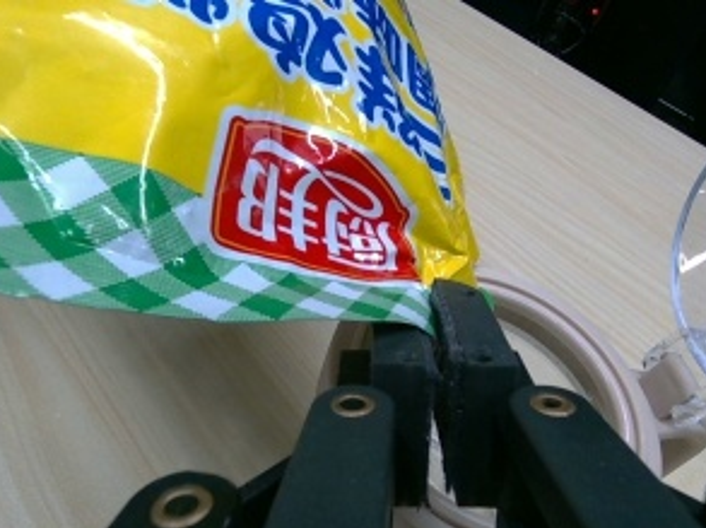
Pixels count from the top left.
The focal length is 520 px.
- Measure the width of the red label at (309, 210) from the image. Use meters.
- About 0.02m
- What's the distance to the yellow snack bag at (184, 155) from the camera position? Use meters.
- About 0.08m
